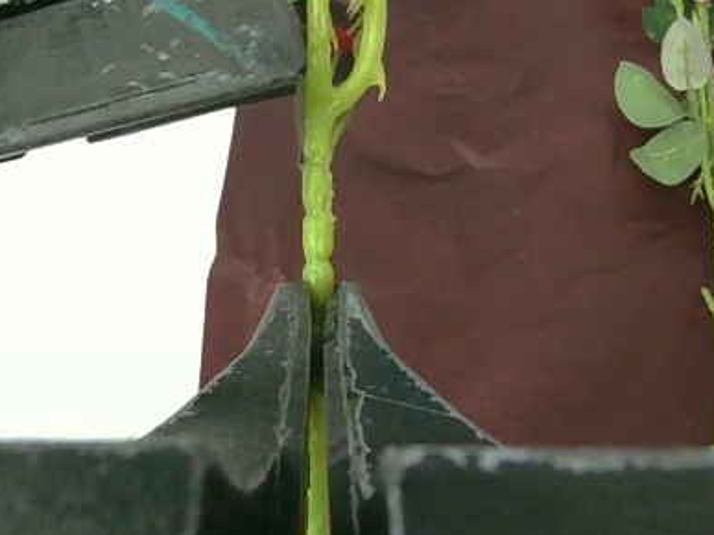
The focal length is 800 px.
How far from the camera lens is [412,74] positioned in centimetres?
47.1

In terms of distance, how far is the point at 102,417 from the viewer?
0.41 meters

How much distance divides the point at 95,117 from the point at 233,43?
2.6 cm

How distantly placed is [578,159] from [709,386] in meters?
0.13

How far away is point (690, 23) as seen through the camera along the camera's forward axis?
39.4 cm

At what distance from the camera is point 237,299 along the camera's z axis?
0.41 metres

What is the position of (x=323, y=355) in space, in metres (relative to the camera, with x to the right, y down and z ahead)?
(-0.005, 0.012, 0.113)

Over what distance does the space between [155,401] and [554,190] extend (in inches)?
9.04

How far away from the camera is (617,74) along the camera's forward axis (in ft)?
1.35

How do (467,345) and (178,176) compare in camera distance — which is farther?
(178,176)

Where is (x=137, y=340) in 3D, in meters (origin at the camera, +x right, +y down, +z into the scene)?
(-0.118, 0.039, 0.426)

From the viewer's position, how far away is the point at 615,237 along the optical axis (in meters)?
0.39

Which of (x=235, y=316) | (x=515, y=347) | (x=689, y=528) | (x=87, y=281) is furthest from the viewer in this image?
(x=87, y=281)

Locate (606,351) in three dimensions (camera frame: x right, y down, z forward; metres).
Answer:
(0.112, 0.037, 0.367)

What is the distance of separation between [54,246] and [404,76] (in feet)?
0.76

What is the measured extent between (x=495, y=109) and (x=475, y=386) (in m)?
0.16

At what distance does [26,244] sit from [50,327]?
0.07m

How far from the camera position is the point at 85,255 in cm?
46.2

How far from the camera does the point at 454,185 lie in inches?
16.73

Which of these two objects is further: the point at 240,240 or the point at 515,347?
the point at 240,240

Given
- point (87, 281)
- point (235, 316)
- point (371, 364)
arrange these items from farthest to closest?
1. point (87, 281)
2. point (235, 316)
3. point (371, 364)

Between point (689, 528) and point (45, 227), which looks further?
point (45, 227)

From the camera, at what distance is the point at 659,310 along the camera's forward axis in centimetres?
37.0
